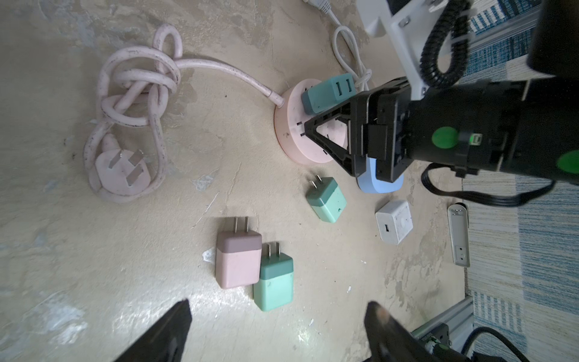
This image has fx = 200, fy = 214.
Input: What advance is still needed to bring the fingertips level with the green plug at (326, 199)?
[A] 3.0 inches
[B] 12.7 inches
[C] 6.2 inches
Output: [C] 6.2 inches
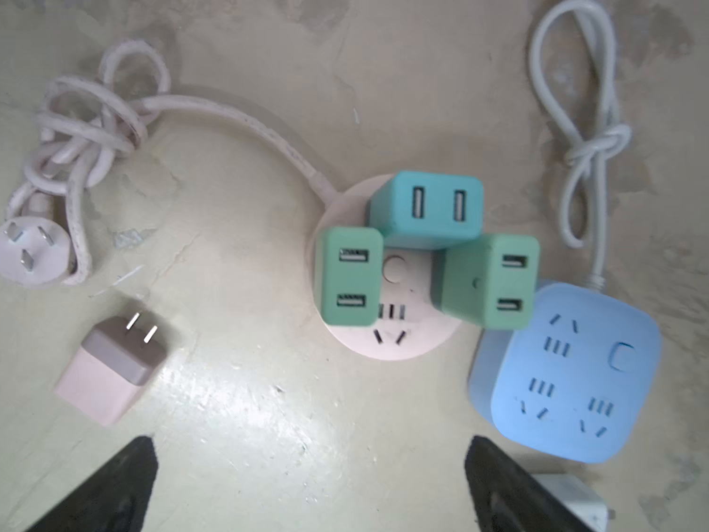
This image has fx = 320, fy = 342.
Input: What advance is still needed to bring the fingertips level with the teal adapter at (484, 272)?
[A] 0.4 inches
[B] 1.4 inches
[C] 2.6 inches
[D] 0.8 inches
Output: [C] 2.6 inches
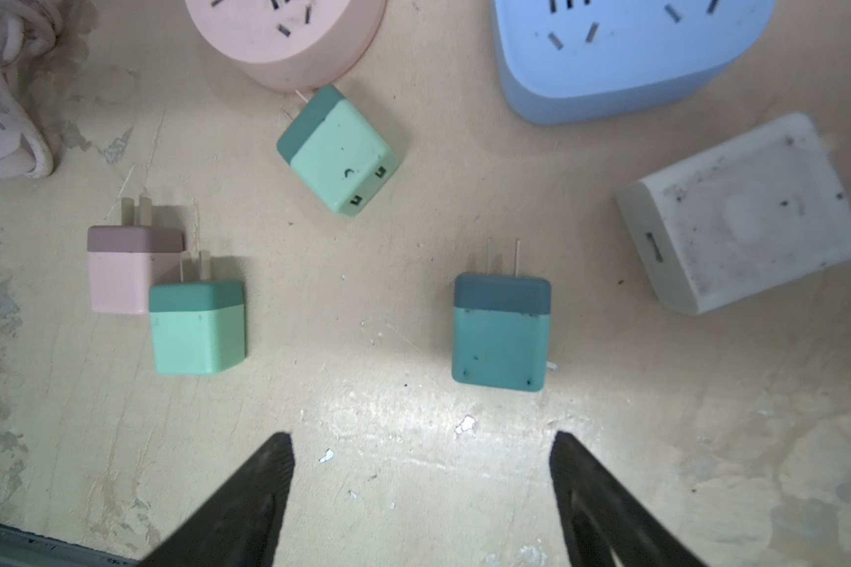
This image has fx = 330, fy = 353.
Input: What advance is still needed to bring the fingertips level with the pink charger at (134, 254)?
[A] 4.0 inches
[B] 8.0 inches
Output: [A] 4.0 inches
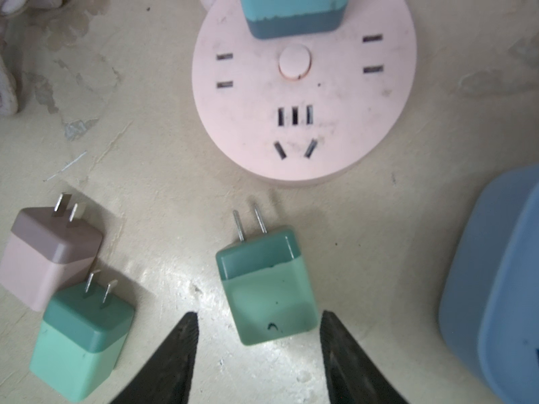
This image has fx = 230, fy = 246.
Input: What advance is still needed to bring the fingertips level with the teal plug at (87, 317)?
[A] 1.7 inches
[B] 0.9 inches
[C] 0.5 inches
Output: [B] 0.9 inches
